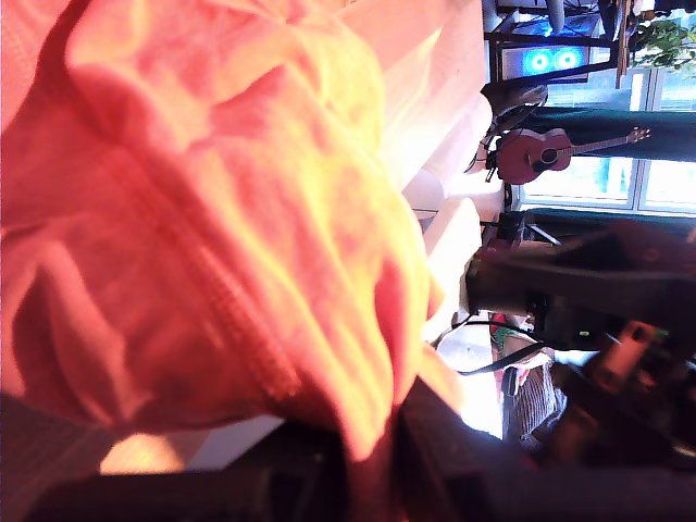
what's the real distance pixel 2,286 to pixel 15,480

77 millimeters

Given pixel 15,76 and pixel 151,153, return the one farther from the camera.

Pixel 15,76

Depth estimate for pixel 2,286, please.

104 millimeters

